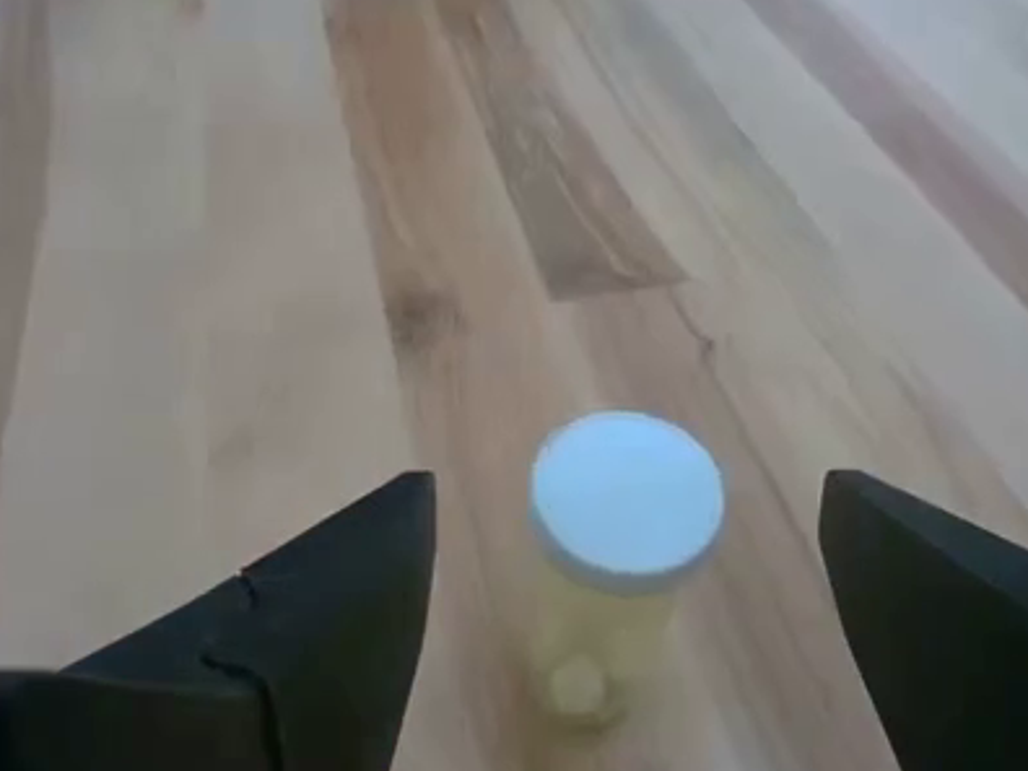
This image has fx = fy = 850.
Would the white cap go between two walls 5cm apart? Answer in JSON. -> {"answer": true}
